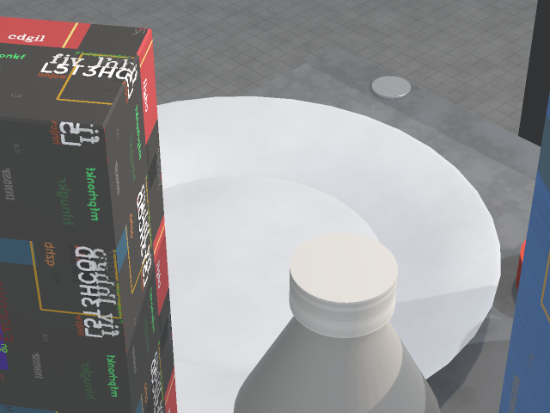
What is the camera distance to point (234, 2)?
2.606 meters

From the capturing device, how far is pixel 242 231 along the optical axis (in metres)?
0.662

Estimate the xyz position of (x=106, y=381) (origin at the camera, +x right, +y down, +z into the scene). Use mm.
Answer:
(-57, 59, 419)

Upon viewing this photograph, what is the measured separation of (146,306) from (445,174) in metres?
0.284

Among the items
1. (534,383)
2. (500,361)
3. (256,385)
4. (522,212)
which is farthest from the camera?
(522,212)

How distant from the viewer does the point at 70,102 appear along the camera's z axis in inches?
14.38

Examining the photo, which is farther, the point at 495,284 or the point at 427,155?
the point at 427,155

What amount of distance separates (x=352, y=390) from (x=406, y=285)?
0.908 ft

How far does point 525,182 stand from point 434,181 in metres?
0.062

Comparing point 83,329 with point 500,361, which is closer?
point 83,329

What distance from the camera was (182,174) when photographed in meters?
0.700

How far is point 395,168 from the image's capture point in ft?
2.261

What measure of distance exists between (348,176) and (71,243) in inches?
12.89

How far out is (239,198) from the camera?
685mm

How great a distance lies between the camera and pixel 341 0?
2613 mm

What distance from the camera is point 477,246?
2.063 feet

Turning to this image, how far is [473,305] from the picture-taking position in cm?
59.3

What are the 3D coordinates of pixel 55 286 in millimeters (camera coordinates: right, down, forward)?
(-70, 26, 396)

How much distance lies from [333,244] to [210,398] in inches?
8.60

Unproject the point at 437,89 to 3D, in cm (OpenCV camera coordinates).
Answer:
(30.6, -21.9, 233.3)

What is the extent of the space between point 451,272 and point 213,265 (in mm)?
121

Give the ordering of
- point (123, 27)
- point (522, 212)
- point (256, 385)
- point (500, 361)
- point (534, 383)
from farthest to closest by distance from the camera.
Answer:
point (522, 212), point (500, 361), point (534, 383), point (123, 27), point (256, 385)
